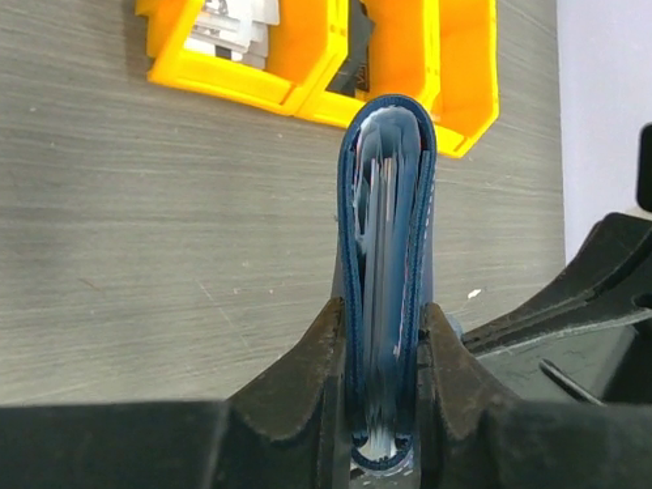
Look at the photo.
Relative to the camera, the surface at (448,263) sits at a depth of 64.9 cm.
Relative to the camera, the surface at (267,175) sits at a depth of 47.2 cm.
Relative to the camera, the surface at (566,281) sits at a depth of 19.8 cm.
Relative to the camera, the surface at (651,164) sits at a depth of 22.7 cm.
